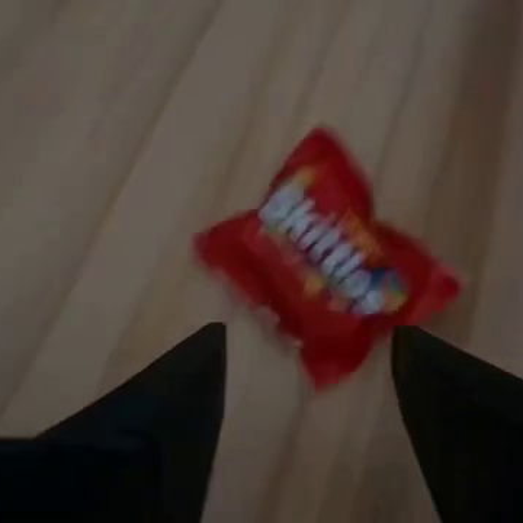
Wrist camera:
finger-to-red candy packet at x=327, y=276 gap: 5.6 cm.
